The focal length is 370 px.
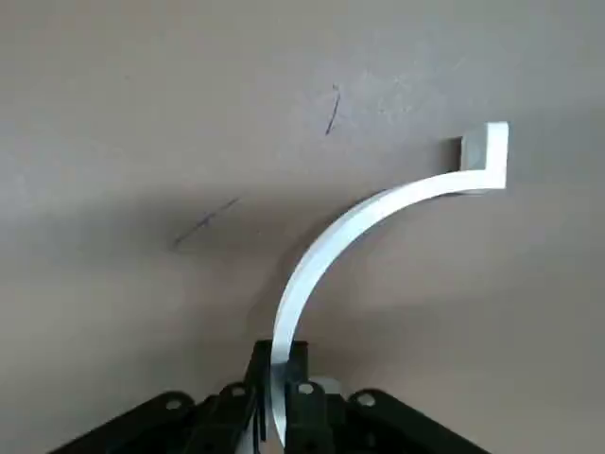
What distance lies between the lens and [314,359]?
6.74 inches

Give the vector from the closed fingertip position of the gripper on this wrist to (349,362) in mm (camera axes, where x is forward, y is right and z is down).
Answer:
(17, 30, 9)

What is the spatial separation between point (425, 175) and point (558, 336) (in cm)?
9.9

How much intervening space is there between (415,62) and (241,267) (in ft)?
0.381

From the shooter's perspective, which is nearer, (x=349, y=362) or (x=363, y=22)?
(x=363, y=22)

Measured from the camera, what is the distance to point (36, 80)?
15.5cm

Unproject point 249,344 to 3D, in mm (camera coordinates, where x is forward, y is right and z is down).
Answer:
(172, -26, 55)

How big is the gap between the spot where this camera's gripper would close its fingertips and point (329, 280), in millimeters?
39

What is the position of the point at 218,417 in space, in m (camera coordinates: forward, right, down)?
(0.095, -0.022, 0.049)

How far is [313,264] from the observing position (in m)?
0.138

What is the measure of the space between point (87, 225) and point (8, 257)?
4.1 cm

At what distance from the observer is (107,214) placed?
16.4 centimetres

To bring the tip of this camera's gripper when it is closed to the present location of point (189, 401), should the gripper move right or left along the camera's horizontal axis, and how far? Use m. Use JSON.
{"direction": "left", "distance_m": 0.025}

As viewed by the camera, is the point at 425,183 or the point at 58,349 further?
the point at 58,349

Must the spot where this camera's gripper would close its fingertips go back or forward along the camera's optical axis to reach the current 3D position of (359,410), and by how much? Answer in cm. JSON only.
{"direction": "back", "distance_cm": 5.6}

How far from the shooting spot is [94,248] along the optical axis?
16.6 centimetres

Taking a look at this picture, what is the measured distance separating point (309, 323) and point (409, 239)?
60 millimetres

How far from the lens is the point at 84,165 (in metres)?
0.161

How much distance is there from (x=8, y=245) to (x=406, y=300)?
0.604 feet

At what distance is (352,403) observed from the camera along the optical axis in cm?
10.6

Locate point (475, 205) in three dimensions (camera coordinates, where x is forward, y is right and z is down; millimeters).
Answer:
(161, 76, -10)

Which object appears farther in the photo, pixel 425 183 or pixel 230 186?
pixel 230 186

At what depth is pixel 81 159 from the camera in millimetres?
160

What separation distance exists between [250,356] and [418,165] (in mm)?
117

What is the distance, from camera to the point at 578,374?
173 millimetres
